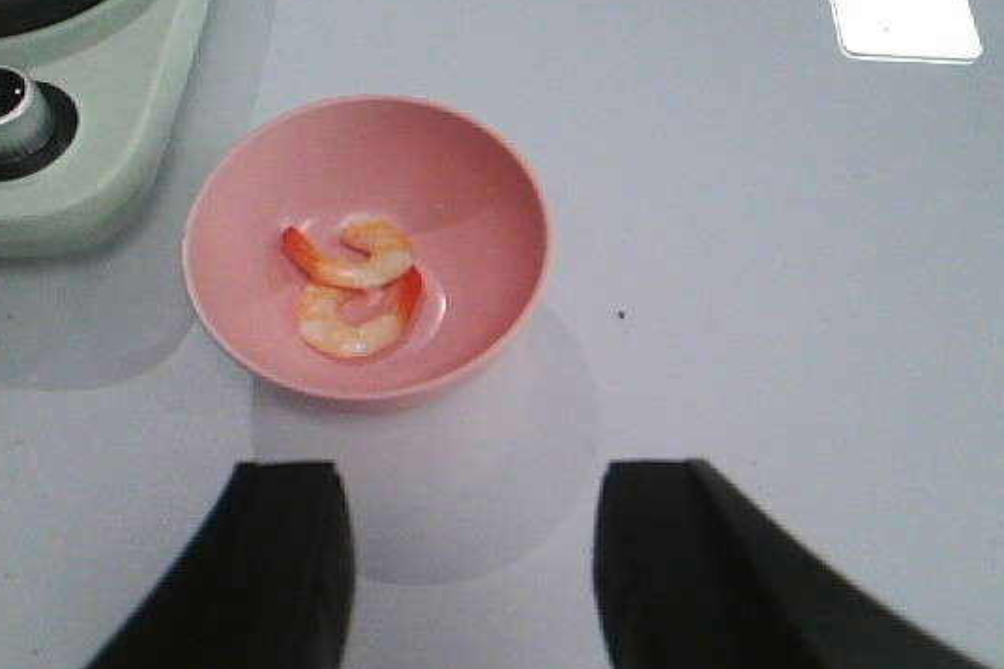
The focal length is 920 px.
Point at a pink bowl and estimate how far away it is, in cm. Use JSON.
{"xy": [409, 162], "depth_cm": 38.3}
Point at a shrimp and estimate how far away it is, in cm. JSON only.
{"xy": [334, 336], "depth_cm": 36.7}
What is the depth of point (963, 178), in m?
0.428
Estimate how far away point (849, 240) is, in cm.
40.9
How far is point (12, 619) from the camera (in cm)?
32.2
